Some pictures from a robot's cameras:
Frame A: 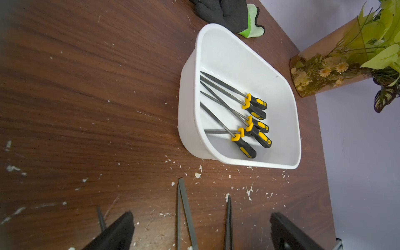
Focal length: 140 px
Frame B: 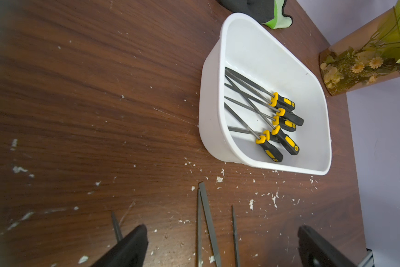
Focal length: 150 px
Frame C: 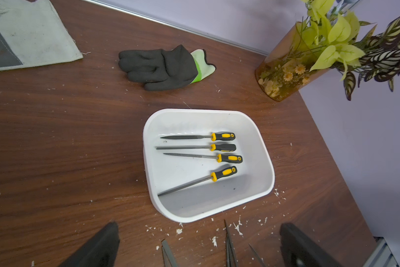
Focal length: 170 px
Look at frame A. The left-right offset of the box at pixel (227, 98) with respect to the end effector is 2.0 inches to the right.
